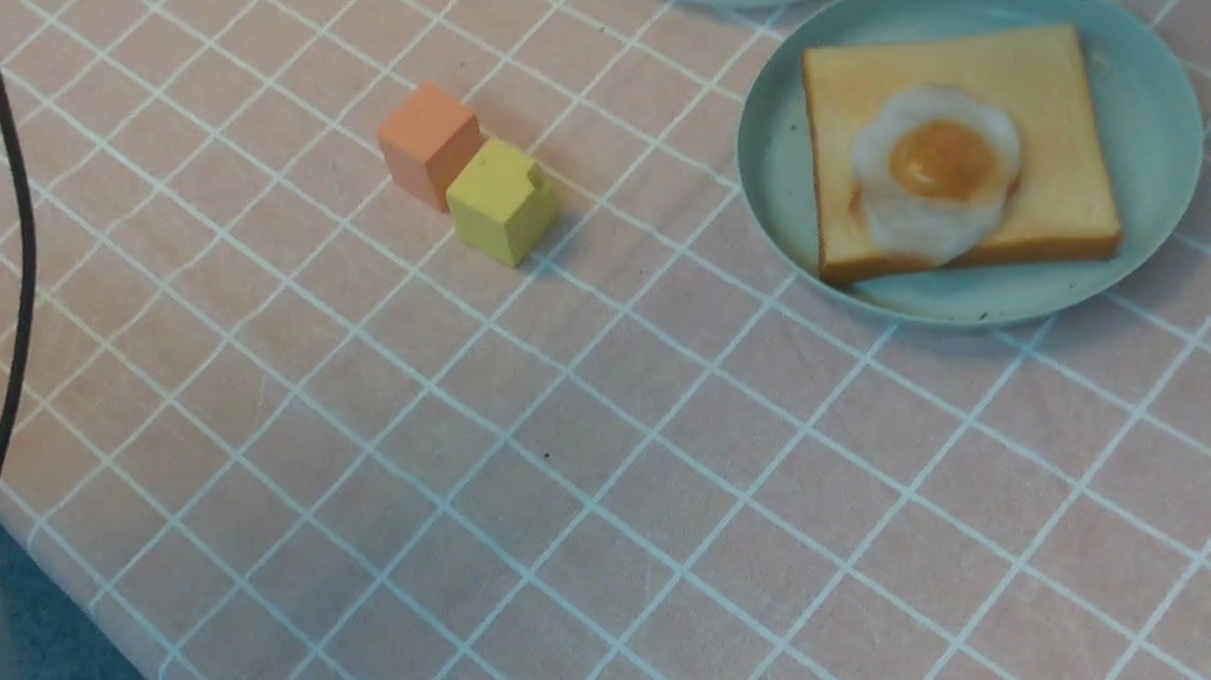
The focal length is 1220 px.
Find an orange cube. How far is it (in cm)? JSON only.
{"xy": [429, 135], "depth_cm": 56.8}
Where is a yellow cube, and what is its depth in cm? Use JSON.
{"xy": [501, 196], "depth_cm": 54.8}
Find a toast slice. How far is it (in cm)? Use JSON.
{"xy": [1017, 68], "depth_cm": 52.4}
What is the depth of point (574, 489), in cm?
51.8
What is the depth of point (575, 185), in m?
0.583
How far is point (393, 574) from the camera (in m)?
0.519
